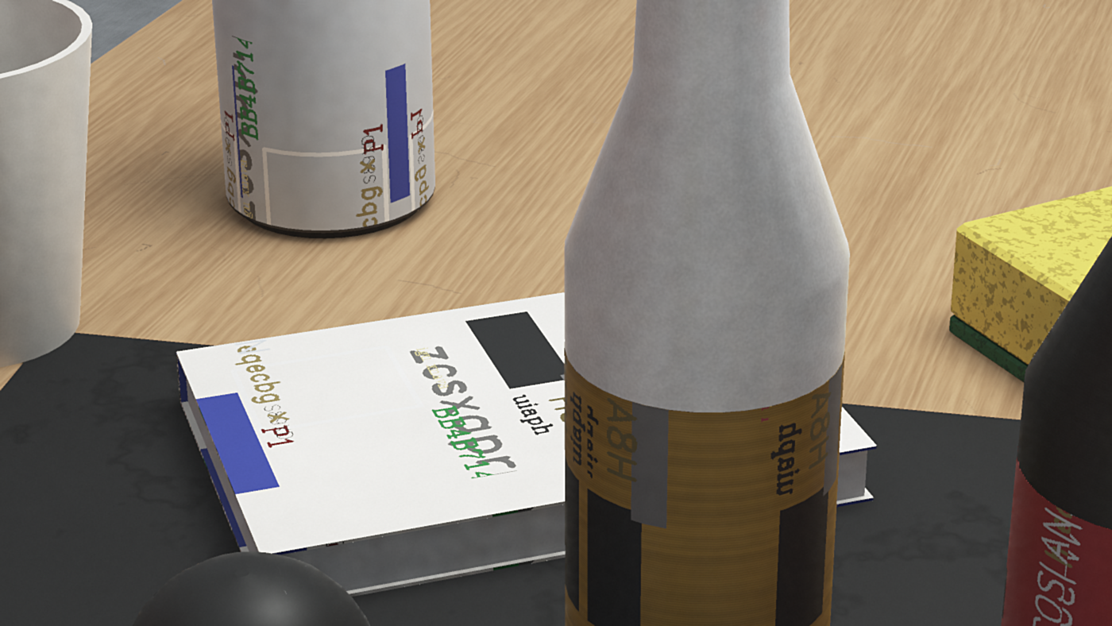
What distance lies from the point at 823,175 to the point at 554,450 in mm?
194

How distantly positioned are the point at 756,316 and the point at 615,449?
44 millimetres

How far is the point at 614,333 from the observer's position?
1.644 feet

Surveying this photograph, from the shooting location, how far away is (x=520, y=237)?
847 millimetres

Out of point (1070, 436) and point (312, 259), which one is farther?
point (312, 259)

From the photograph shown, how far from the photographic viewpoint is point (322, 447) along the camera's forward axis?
68.3cm

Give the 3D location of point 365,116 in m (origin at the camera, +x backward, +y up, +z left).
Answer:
(-0.825, 0.066, 0.064)

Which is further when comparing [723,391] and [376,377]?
[376,377]

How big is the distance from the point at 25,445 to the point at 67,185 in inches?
3.29

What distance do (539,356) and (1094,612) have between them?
0.27 metres

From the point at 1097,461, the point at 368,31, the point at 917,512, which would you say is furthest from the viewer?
the point at 368,31

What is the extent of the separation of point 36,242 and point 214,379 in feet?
0.25

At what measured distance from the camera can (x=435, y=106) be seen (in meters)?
0.95

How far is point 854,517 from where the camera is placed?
2.238ft

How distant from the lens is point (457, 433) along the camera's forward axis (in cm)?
68.9

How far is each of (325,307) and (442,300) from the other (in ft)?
0.12

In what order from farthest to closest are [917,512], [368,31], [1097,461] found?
1. [368,31]
2. [917,512]
3. [1097,461]

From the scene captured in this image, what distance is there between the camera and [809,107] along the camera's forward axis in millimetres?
950

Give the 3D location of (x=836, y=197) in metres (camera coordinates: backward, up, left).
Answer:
(-0.875, 0.041, -0.100)

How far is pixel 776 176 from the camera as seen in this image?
49.1 cm

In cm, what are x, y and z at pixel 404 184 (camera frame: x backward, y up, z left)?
(-84.6, 4.4, 5.2)

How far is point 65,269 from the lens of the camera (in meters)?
0.76

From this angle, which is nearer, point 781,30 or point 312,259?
point 781,30
